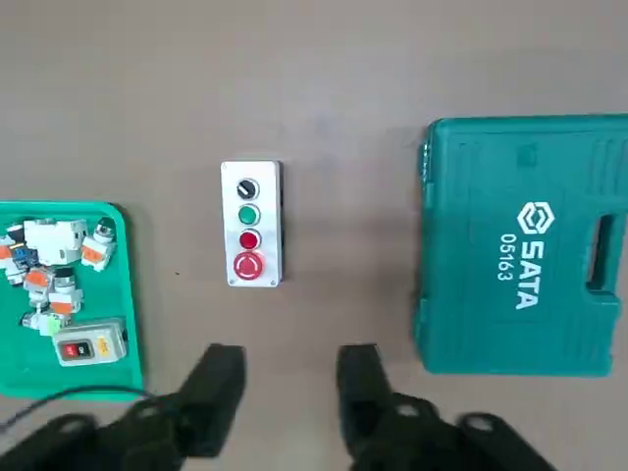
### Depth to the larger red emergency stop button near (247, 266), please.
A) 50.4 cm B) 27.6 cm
A) 50.4 cm

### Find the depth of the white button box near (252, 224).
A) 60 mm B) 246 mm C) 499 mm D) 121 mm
C) 499 mm

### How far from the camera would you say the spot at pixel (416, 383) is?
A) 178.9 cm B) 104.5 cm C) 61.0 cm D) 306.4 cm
C) 61.0 cm

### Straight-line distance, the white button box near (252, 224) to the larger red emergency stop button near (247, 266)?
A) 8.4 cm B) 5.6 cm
B) 5.6 cm

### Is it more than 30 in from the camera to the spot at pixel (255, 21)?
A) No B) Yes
A) No

